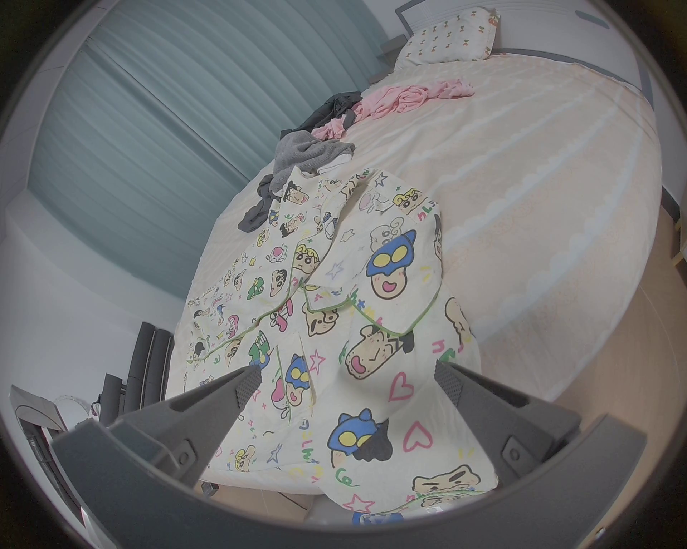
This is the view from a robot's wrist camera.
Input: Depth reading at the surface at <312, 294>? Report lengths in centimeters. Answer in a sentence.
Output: The camera is 20 cm from the surface at <312, 294>.
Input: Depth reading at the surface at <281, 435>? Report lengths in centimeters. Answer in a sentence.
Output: The camera is 14 cm from the surface at <281, 435>.
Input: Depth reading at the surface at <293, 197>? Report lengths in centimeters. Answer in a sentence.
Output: The camera is 35 cm from the surface at <293, 197>.
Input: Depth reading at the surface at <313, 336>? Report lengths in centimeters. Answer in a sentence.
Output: The camera is 18 cm from the surface at <313, 336>.
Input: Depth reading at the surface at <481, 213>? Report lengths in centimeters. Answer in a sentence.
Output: The camera is 15 cm from the surface at <481, 213>.
